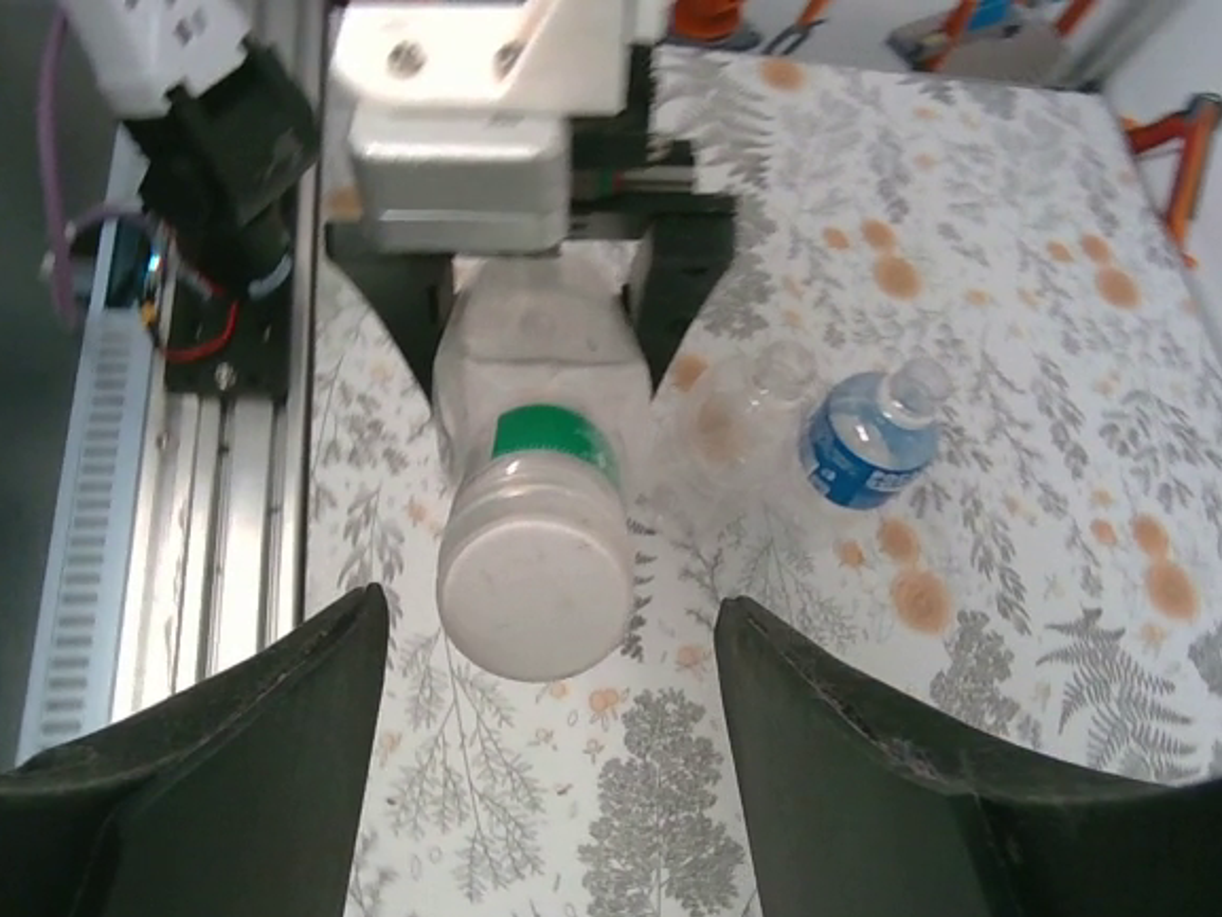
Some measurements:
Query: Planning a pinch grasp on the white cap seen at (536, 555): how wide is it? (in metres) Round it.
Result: 0.04 metres
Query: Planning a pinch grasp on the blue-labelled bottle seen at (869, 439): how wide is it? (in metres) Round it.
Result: 0.06 metres
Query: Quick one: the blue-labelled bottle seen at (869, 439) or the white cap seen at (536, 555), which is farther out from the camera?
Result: the blue-labelled bottle
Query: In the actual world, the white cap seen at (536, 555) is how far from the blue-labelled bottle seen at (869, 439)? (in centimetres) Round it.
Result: 32 centimetres
